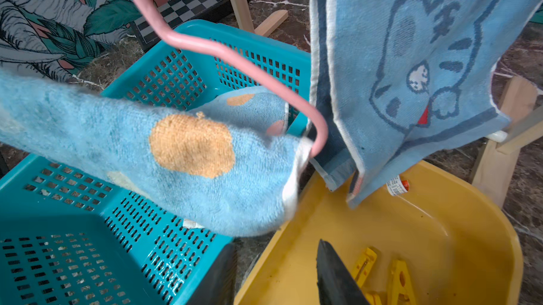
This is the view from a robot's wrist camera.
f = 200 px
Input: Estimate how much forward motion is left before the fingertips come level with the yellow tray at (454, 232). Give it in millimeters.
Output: About 81 mm
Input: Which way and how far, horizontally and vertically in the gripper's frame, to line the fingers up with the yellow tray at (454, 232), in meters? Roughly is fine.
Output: Right 0.18 m; down 0.08 m
